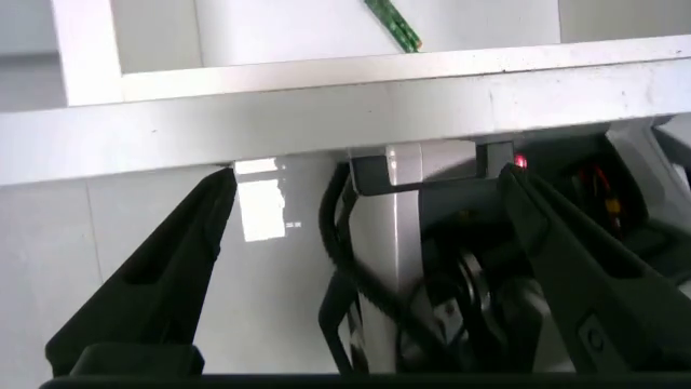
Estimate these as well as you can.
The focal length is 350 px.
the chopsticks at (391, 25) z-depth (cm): 26
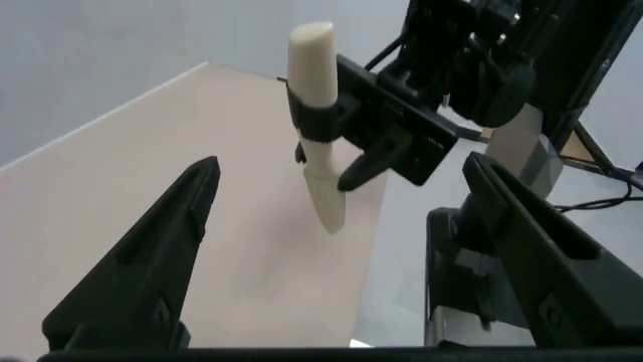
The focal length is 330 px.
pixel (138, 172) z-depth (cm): 57
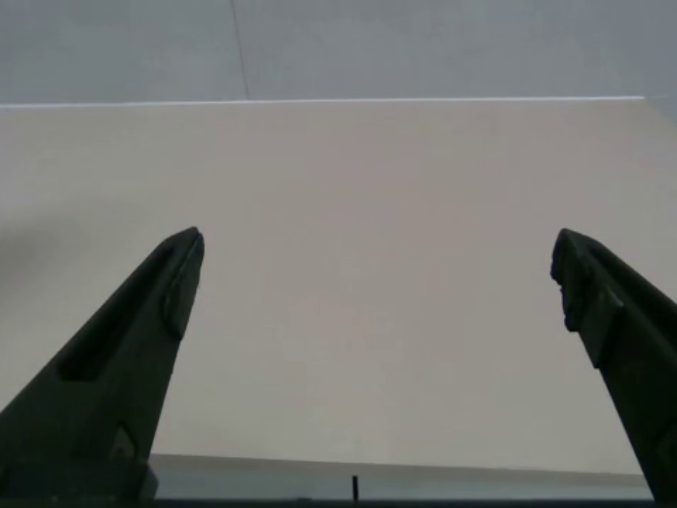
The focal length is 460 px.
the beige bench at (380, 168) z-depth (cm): 50
